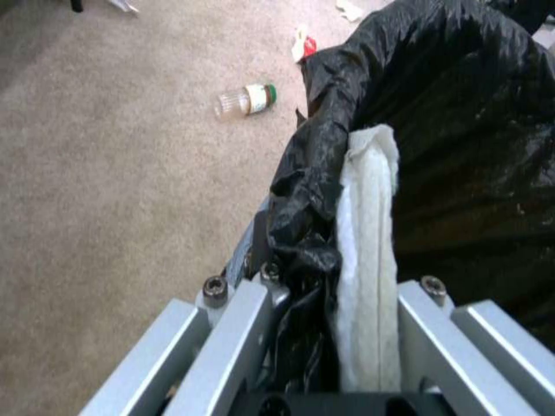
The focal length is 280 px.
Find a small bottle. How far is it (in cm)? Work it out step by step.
Position in the image: (240, 103)
Opposite edges: (214, 110), (276, 91)
Size in pixels = sqrt((276 - 214)**2 + (110 - 91)**2) = 65 px
Physical size ~ 16.3 cm
Depth = focal length * physical size / size in pixels = 280 * 16.3 / 65 = 70.2 cm
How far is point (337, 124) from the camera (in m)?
0.12
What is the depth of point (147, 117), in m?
0.64
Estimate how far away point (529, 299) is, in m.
0.18
